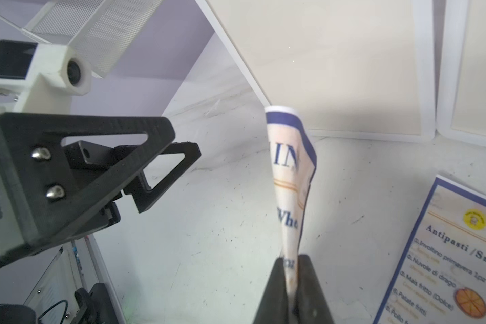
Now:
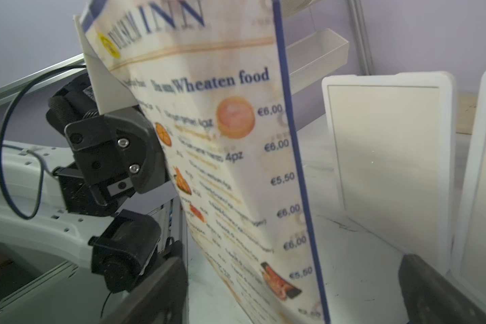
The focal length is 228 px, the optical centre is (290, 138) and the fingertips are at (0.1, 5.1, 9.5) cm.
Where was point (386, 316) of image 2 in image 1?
[387, 229]
